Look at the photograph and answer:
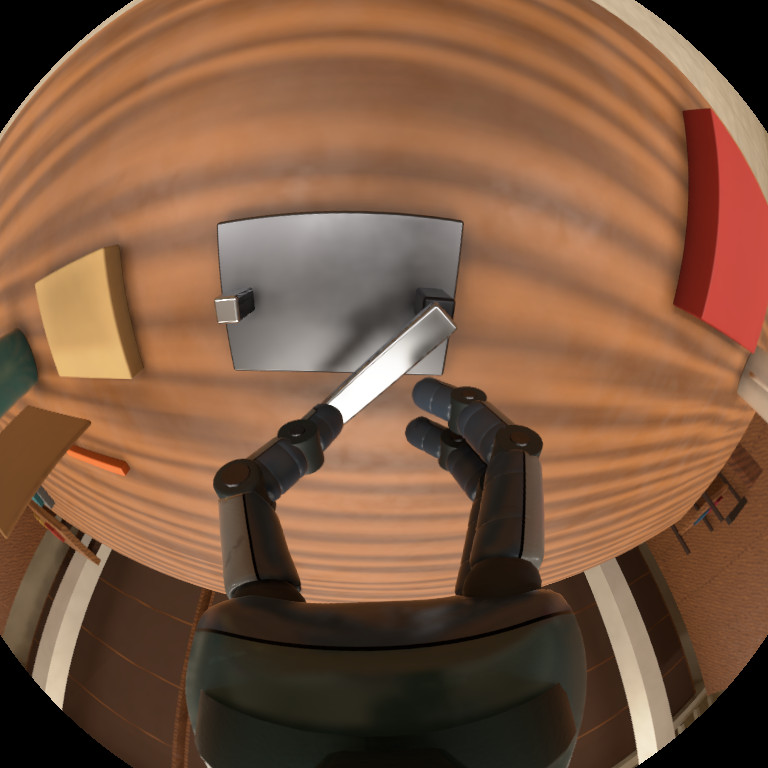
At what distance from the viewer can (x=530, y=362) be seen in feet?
0.568

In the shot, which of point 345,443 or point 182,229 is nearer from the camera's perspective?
point 182,229

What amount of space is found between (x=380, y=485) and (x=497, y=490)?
185 mm

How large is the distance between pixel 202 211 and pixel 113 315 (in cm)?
9.7

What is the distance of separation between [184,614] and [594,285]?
3605mm

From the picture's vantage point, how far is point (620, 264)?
0.441ft

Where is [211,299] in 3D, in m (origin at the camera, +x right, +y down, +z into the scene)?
(-0.106, -0.052, 0.142)

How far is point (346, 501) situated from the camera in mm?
240

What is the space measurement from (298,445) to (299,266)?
8.9 centimetres

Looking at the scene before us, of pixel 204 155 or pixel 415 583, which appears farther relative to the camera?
pixel 415 583

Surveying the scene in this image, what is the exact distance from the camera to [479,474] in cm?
8.7

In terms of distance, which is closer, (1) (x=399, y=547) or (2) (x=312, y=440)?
(2) (x=312, y=440)

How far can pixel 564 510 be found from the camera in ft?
0.943

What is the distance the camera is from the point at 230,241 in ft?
0.381

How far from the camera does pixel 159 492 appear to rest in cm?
24.4

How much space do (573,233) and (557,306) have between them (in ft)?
0.167

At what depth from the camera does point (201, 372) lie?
0.167 meters

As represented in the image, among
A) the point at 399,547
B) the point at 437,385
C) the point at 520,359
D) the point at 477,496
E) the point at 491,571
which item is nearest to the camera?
the point at 491,571

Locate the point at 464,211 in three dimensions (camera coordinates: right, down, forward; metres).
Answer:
(0.043, -0.093, 0.125)

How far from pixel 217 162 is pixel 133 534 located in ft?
2.100

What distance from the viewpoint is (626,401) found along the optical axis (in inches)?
7.80

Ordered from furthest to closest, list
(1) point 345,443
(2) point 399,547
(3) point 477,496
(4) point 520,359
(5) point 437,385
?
(2) point 399,547 → (1) point 345,443 → (4) point 520,359 → (5) point 437,385 → (3) point 477,496

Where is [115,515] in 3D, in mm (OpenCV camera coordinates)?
(-507, 248, 301)
